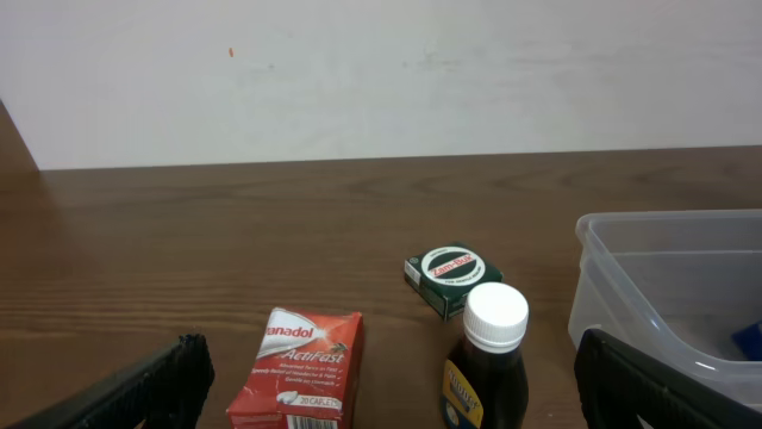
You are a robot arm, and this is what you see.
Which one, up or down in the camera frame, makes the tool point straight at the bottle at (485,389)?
down
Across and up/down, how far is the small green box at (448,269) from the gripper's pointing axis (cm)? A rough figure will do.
6 centimeters to the right / 12 centimeters down
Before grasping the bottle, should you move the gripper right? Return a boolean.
true
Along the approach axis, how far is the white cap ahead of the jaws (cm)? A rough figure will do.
about 7 centimeters
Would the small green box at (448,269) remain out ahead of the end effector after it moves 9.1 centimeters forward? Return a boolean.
true
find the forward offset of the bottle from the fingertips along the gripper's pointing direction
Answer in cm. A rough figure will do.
about 7 centimeters
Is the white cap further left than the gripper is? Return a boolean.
false
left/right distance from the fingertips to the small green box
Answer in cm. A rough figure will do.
6 centimeters to the right
